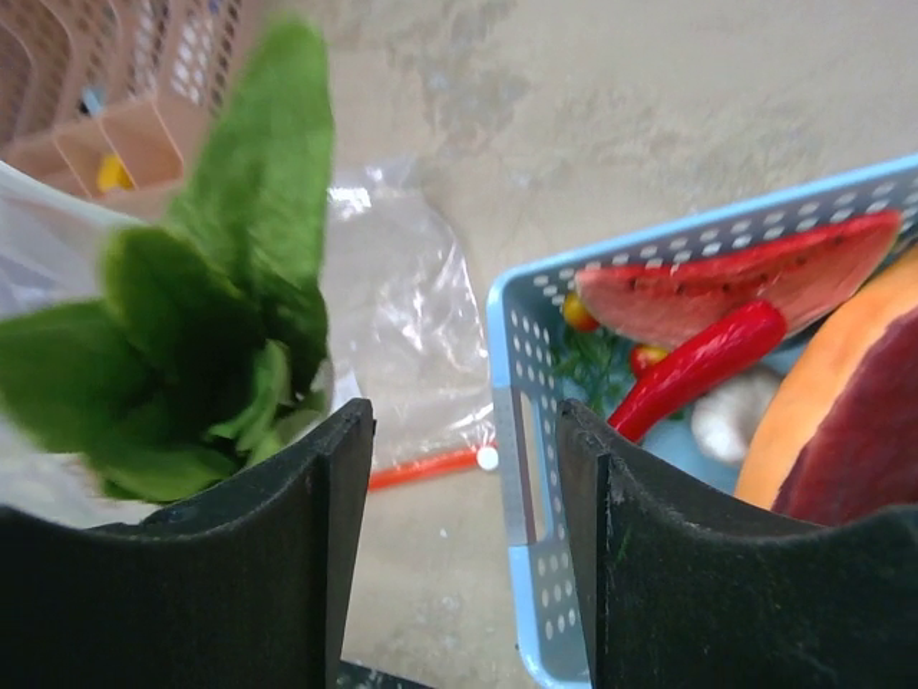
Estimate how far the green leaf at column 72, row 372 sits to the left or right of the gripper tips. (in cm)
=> 9.6 centimeters to the left
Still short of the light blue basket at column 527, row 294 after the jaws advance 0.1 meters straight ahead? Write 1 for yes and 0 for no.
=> 1
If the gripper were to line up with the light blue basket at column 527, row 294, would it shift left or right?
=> right
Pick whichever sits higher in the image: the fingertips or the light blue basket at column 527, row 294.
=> the light blue basket at column 527, row 294
